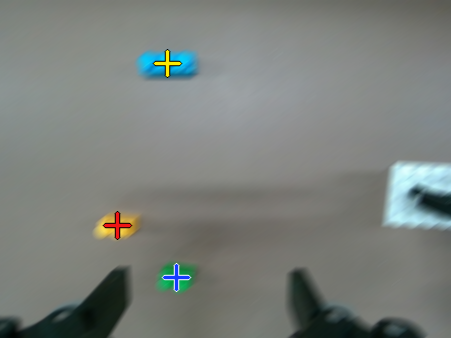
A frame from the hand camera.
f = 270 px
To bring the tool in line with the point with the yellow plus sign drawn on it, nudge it left.
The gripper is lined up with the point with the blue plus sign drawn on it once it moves 9 centimeters to the left and 18 centimeters down.
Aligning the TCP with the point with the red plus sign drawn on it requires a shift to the left.
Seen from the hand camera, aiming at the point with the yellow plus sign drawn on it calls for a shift up.
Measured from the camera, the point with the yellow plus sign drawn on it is 48 centimeters away.
